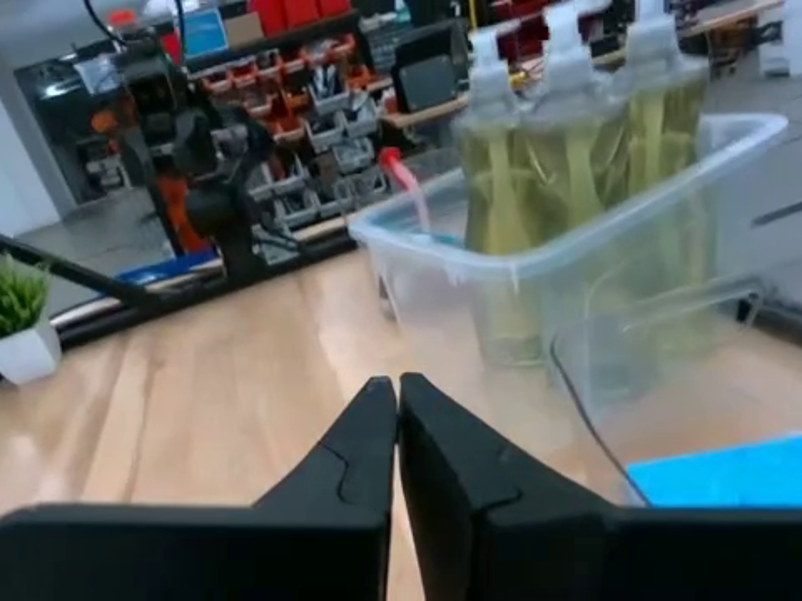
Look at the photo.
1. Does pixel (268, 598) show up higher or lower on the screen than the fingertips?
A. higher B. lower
B
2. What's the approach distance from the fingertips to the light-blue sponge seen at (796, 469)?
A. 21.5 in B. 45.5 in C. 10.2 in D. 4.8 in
D
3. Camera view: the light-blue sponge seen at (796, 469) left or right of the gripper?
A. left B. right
B
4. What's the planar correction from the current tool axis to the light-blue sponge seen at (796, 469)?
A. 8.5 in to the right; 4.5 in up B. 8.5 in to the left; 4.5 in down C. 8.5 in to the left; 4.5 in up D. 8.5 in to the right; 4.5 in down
D
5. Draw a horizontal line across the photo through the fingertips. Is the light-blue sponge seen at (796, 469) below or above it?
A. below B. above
A
